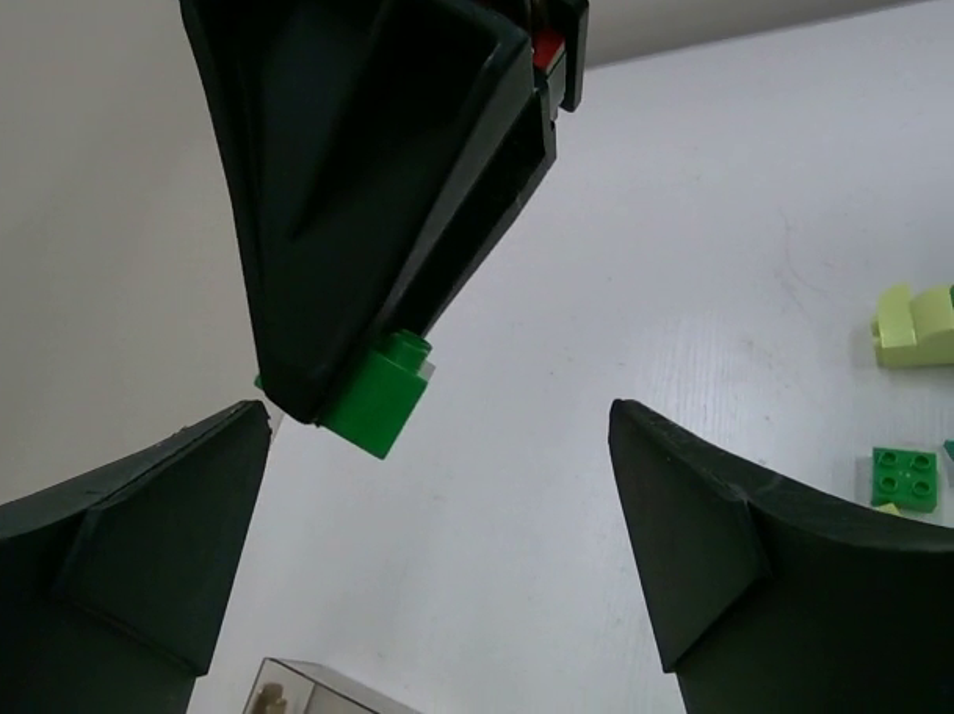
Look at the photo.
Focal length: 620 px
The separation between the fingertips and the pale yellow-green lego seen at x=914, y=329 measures 14.8 in.
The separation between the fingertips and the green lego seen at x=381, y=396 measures 1.1 in.
